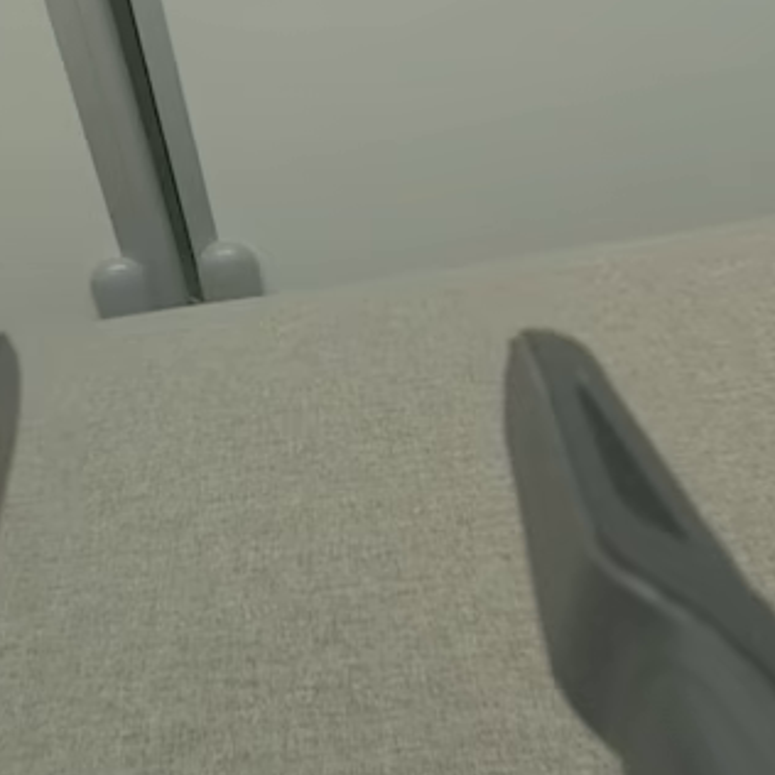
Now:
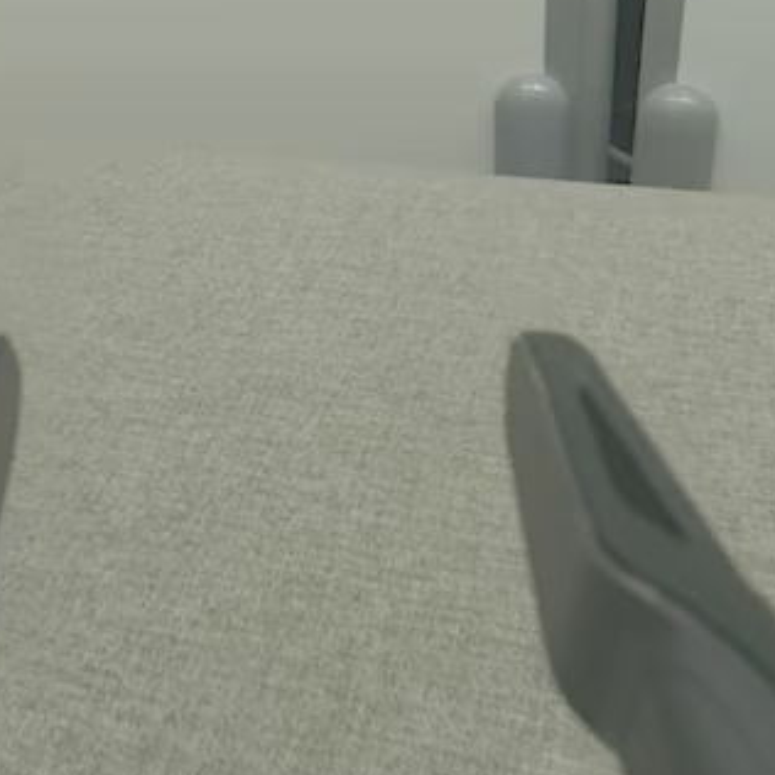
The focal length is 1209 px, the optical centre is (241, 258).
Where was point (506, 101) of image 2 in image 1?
[99, 283]
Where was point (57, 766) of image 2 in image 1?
out of view
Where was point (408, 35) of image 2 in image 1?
[10, 247]
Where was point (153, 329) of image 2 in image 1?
out of view
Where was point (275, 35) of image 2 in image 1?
out of view
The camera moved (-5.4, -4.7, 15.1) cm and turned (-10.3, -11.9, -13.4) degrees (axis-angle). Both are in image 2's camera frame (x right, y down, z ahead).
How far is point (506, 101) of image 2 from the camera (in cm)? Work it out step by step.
Same point in image 1: (99, 283)
Lens distortion: small
With the camera's turn undone = (99, 283) rotated by (10.3, 11.9, 13.4) degrees = (373, 61)
Disparity in x = 373 − 506 = -133 px
Pixels from centre = 373 − 241 = 132 px
Depth = (focal length × move right − pixels from centre × move ahead) ÷ disparity = (1209 × (-5.4) − 132 × 15.1) ÷ (-133) = (-6528.6 − 1993.2) ÷ (-133) = -8521.8 ÷ (-133) = 64.1 cm
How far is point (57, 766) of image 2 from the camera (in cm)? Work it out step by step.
Same point in image 1: out of view, so can't triangulate
Estimated depth ≈ 18.5 cm
